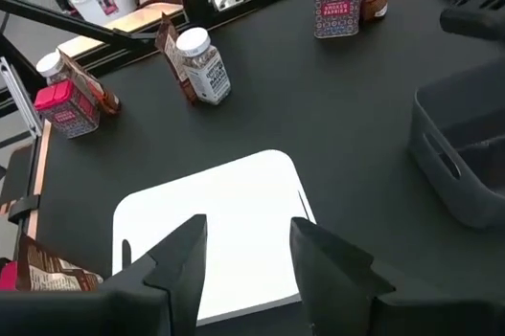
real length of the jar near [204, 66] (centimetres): 11.0
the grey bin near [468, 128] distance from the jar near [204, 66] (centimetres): 32.8
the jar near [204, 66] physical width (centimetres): 5.3
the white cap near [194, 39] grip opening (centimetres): 4.2
